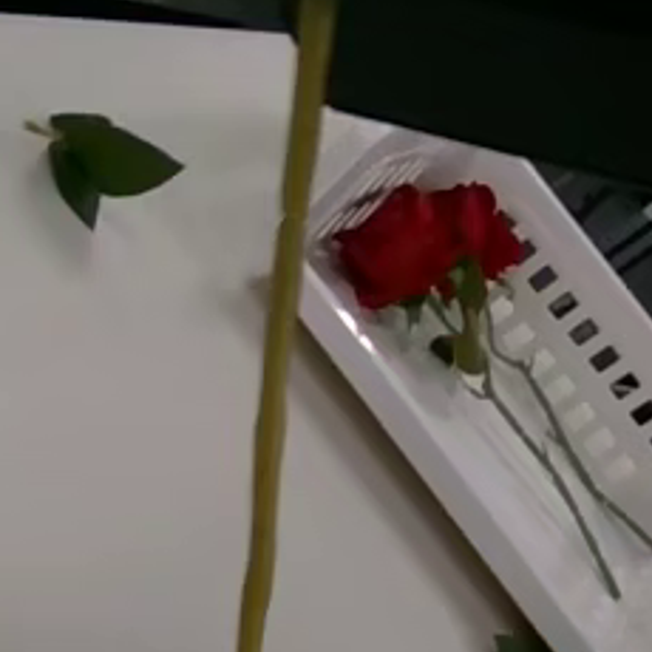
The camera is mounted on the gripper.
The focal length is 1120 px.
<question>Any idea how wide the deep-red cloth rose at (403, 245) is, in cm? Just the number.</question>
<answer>7.3</answer>
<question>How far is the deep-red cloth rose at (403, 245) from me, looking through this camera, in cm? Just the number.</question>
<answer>70.6</answer>
